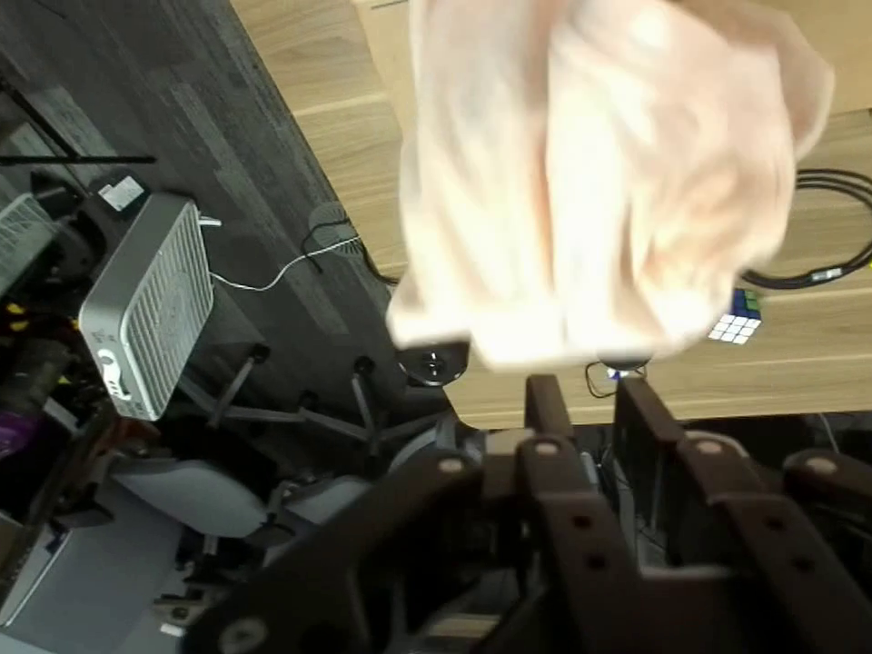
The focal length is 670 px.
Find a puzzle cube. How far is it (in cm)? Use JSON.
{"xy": [738, 323], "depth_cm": 99.6}
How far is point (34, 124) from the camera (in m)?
1.826
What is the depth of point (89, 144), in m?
1.928
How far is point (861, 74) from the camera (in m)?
0.466
